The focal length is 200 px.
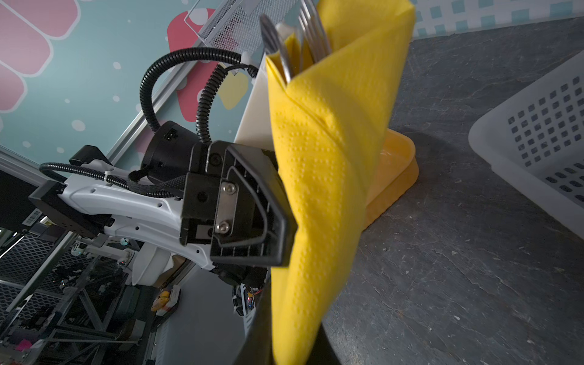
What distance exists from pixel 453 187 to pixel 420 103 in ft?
0.754

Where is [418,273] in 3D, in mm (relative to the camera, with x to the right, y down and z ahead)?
(195, 137, 301)

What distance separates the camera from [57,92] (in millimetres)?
494

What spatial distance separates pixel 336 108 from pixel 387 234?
0.365 meters

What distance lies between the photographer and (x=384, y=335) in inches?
11.38

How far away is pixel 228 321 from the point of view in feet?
1.659

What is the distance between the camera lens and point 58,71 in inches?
18.92

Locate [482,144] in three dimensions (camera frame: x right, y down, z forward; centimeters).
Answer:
(23.0, -3.3, 24.0)

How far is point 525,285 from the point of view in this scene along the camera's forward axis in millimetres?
229

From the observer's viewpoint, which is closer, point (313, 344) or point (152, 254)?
point (313, 344)

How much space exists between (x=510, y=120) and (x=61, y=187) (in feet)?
1.887

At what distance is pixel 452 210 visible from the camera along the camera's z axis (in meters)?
0.316

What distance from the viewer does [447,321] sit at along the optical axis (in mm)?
255

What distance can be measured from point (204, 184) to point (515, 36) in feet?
2.079

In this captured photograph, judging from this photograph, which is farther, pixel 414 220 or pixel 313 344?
pixel 414 220

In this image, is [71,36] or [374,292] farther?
[71,36]

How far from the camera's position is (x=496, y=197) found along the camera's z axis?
0.289 meters
